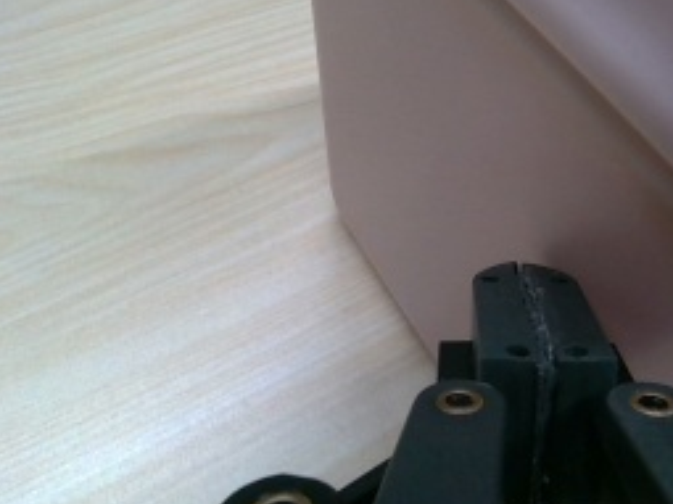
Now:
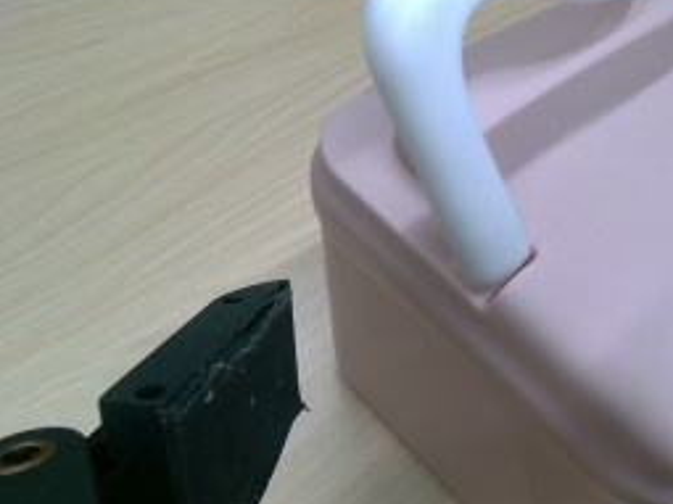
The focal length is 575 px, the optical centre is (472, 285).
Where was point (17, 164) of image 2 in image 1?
out of view
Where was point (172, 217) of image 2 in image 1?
[185, 36]
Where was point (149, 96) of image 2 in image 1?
out of view
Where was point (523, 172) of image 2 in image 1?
out of view
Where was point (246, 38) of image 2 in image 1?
out of view
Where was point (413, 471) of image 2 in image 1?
[415, 371]
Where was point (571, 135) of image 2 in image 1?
out of view
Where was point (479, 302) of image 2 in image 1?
out of view
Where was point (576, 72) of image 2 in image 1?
out of view
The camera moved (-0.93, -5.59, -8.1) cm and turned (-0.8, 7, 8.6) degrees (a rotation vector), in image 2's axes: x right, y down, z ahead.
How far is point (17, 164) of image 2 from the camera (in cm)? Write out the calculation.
In image 1: out of view, so can't triangulate
Depth by eye ~ 32.5 cm
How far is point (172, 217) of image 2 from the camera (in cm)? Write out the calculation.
In image 1: (185, 36)
Lens distortion: small
Without the rotation = (185, 36) rotated by (0.8, -7, -8.6) degrees = (50, 62)
Disparity in y = 62 - 217 = -155 px
Pixels from centre = 62 - 285 = -223 px
Depth = (focal length * move down - pixels from centre * move ahead) / disparity = (575 * (-5.59) - (-223) * (-8.1)) / (-155) = (-3214.25 - 1806.3) / (-155) = -5020.55 / (-155) = 32.4 cm
